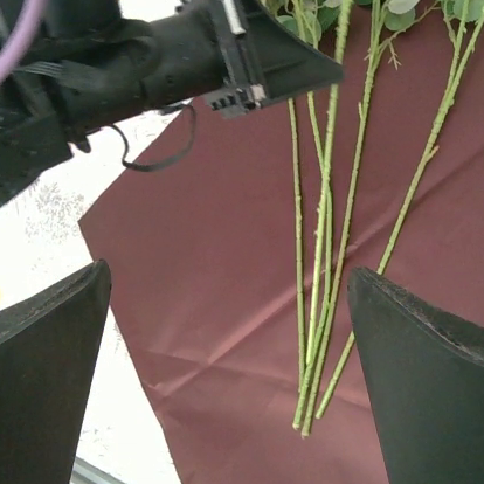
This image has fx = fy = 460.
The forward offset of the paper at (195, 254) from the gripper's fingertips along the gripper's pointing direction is 218 mm.
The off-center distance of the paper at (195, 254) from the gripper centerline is 41 mm to the left.
